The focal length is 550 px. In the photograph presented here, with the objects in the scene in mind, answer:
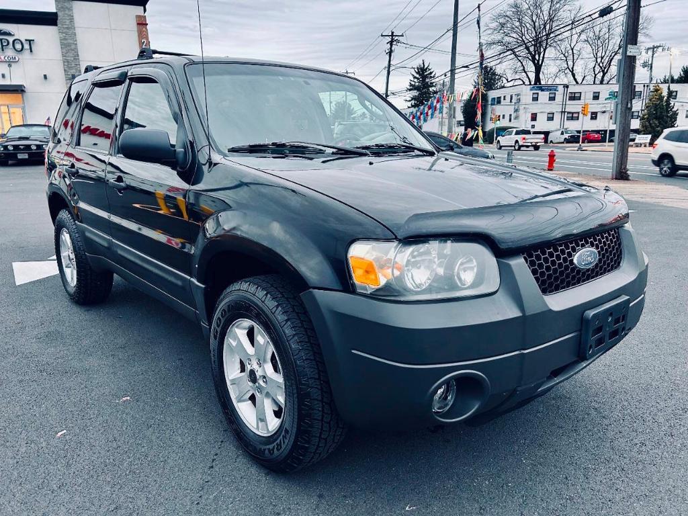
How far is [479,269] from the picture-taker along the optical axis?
1.91 m

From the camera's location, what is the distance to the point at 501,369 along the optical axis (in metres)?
1.88

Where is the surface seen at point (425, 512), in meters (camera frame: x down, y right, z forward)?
(0.98, 0.31, 2.10)

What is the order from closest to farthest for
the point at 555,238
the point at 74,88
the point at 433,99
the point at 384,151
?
1. the point at 555,238
2. the point at 384,151
3. the point at 74,88
4. the point at 433,99

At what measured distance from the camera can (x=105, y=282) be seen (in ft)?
14.1

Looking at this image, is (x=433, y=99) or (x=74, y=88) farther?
(x=433, y=99)

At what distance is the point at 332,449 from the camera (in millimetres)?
2150

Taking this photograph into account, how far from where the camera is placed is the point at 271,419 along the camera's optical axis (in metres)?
2.31

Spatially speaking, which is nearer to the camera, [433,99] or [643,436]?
[643,436]

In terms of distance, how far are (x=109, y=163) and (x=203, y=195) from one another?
1258 millimetres

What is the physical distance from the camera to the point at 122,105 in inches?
134

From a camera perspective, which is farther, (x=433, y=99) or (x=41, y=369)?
(x=433, y=99)

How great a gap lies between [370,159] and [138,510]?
185 cm

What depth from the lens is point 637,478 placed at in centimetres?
228

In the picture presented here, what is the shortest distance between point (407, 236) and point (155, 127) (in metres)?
1.92

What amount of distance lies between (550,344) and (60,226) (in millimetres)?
3965

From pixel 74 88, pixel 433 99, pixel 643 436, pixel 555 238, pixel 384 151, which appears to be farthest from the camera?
pixel 433 99

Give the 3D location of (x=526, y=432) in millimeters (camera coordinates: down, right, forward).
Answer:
(837, 876, 2639)

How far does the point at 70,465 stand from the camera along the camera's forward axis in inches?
93.9

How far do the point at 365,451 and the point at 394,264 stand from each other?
1085 millimetres

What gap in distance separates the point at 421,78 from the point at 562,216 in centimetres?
8062

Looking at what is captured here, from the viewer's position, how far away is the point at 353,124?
130 inches

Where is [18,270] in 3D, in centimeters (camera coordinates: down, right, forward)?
(13, -330, 558)
